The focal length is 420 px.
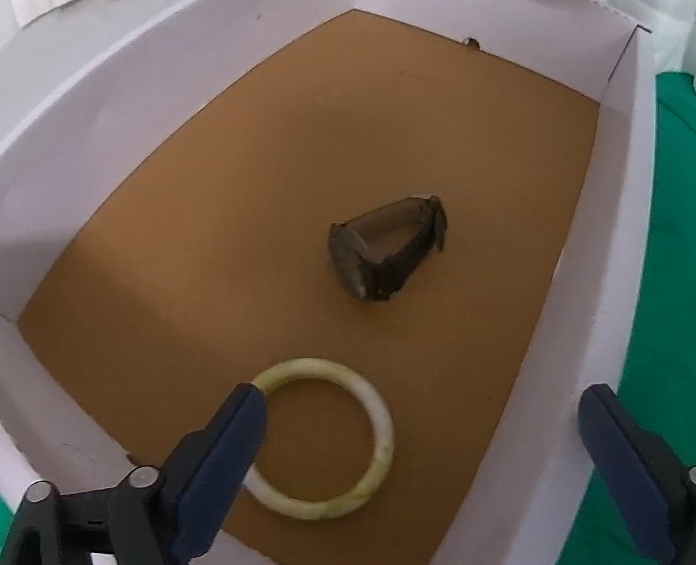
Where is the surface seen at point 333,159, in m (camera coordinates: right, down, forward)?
(-0.011, -0.082, 0.272)

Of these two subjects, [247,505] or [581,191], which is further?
[581,191]

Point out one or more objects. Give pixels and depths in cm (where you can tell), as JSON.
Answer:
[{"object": "dark watch", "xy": [385, 246]}, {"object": "pale bangle", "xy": [325, 439]}, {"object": "box", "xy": [625, 205], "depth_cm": 14.0}]

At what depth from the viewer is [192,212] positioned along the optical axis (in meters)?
0.248

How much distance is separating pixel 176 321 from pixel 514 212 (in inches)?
8.49

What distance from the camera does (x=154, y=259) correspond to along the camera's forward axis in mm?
231

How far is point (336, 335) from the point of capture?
21.2cm

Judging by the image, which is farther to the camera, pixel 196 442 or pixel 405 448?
pixel 405 448

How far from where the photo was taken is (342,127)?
0.289 m

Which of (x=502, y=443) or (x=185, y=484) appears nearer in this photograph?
(x=185, y=484)

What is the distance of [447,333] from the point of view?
0.212 meters

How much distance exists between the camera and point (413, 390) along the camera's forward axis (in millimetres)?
197

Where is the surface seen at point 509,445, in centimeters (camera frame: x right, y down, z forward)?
(6.0, 6.4, 14.5)

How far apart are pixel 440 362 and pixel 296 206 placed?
126 millimetres

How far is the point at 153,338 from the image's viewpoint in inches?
8.19

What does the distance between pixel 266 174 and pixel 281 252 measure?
0.207 feet

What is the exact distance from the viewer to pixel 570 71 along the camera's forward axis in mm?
315

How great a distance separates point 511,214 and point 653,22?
14.77 inches
